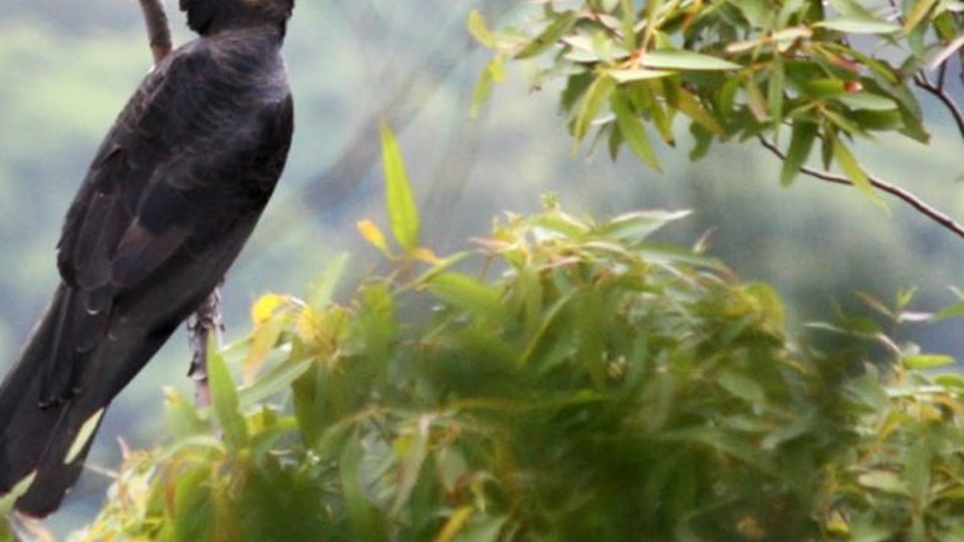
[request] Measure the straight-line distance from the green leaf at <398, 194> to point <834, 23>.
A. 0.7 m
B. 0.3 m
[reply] A
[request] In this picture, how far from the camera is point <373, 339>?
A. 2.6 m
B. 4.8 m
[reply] A
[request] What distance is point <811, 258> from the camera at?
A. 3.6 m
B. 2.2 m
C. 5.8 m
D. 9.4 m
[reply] B
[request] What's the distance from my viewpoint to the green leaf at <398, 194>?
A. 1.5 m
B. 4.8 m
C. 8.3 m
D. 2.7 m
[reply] D
